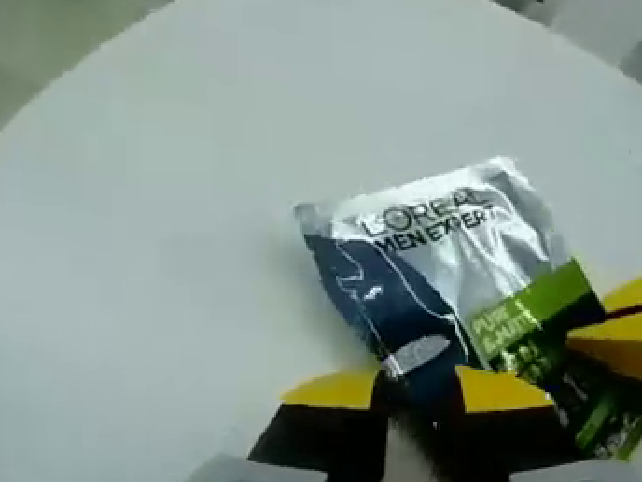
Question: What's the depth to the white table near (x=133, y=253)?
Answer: 128 mm

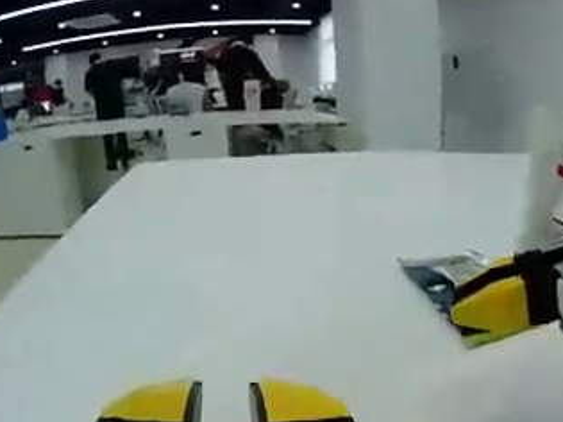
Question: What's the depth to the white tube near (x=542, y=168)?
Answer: 321 mm

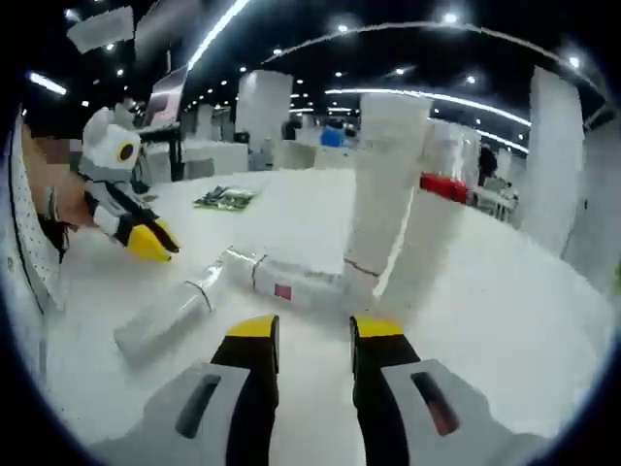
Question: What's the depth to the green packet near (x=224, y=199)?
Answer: 413 mm

